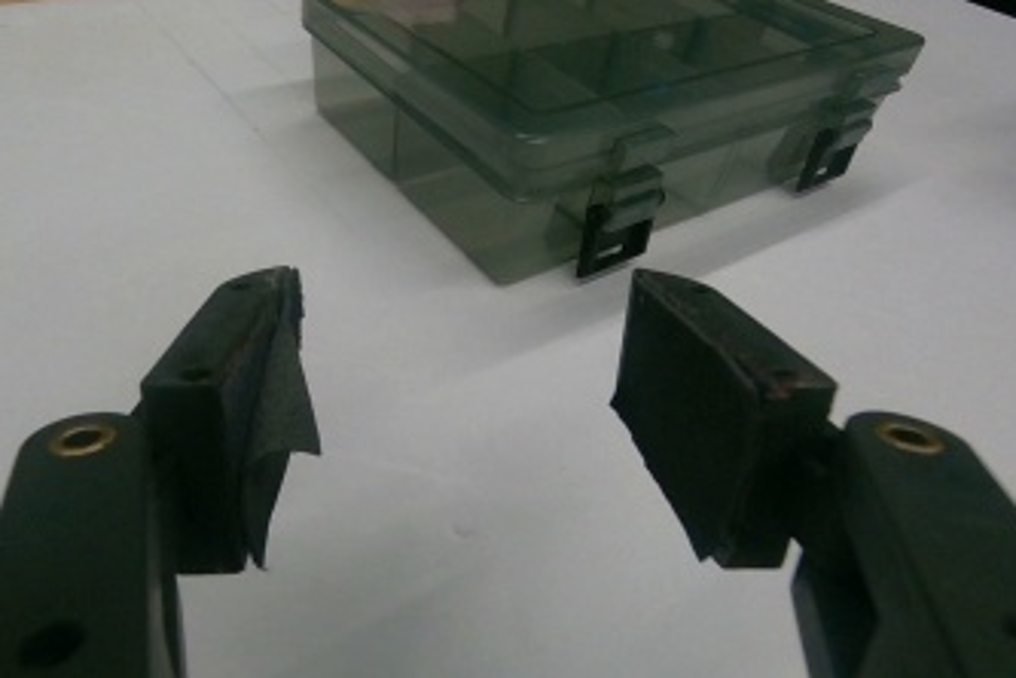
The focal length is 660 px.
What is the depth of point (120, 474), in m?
0.068
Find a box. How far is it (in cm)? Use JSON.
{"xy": [569, 120], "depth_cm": 17.8}
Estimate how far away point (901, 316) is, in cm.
21.6
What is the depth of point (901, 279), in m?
0.230
